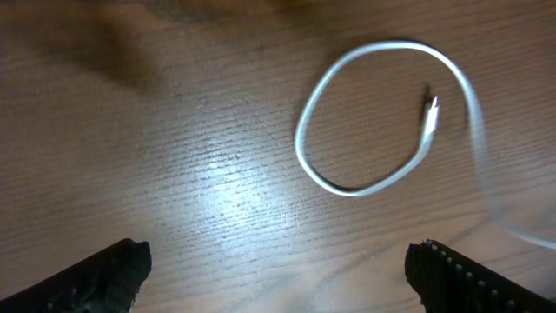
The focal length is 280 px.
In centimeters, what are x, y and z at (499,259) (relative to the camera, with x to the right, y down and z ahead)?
(21.1, 9.9, 26.8)

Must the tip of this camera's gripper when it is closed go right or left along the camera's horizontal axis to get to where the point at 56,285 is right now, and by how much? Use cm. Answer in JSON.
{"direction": "left", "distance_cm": 5.0}

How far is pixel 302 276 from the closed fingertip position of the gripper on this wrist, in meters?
0.134

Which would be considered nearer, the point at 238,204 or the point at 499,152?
the point at 238,204

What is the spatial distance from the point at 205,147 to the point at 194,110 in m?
0.021

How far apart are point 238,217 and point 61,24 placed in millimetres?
131

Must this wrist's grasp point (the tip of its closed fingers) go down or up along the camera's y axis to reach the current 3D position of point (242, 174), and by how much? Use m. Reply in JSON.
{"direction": "up", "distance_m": 0.023}

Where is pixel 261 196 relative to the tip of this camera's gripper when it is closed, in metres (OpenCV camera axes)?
(-0.010, -0.009, 0.082)

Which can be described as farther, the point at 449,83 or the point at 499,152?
the point at 499,152

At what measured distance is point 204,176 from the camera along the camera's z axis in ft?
0.534

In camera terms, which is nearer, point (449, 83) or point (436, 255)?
point (436, 255)

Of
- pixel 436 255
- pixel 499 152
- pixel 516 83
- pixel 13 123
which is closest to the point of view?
pixel 436 255

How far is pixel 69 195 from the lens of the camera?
0.491ft

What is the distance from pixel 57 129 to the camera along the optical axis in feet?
0.445

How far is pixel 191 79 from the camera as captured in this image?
14.0cm

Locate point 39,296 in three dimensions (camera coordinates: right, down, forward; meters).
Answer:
(-0.051, 0.030, 0.059)

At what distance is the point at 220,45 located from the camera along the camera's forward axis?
0.137m

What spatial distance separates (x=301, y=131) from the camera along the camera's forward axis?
0.165 m

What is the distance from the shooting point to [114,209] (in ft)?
0.520

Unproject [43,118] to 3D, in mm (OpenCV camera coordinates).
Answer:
(-112, -18, 132)

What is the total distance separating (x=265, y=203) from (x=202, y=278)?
7.2 cm

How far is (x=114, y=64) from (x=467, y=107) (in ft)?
0.685

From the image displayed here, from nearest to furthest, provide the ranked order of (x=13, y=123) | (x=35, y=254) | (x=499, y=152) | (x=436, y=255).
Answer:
(x=436, y=255) → (x=13, y=123) → (x=35, y=254) → (x=499, y=152)

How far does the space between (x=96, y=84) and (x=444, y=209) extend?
245mm

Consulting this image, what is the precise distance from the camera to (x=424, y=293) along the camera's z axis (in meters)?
0.092

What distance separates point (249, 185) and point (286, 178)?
0.023 metres

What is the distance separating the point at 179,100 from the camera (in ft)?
0.468
